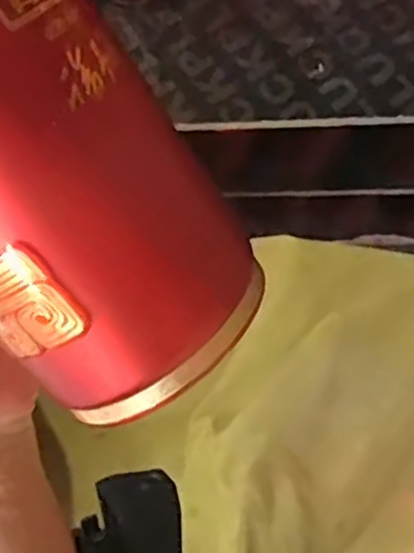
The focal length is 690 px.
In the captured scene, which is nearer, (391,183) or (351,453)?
(351,453)

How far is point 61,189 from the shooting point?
181 millimetres

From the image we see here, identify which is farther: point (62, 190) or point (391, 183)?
point (391, 183)

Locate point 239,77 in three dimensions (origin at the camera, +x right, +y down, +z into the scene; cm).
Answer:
(3.3, -19.9, 68.1)

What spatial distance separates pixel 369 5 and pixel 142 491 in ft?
1.924

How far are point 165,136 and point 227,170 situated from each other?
69.8 centimetres

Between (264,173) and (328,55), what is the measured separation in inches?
8.97

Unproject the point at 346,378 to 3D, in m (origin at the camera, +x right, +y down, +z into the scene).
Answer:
(0.076, 0.054, 0.406)

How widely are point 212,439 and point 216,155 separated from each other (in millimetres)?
474

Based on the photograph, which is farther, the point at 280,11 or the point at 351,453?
the point at 280,11

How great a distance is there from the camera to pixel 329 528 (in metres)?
0.329

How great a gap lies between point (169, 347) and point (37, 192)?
5.9 centimetres

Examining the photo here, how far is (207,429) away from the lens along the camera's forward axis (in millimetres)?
491

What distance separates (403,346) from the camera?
38.7 centimetres

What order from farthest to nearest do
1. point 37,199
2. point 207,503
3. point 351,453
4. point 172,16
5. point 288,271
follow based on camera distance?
point 172,16 → point 288,271 → point 207,503 → point 351,453 → point 37,199

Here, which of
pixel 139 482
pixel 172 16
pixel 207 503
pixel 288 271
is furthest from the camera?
pixel 172 16

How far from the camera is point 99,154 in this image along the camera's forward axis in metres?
0.184

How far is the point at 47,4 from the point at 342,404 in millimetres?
288

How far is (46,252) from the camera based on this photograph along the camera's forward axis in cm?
18.3

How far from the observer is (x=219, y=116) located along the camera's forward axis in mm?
662

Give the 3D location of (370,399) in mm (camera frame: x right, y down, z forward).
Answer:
(83, 61, 379)

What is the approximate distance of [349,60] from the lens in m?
0.694

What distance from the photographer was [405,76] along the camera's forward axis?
692 mm
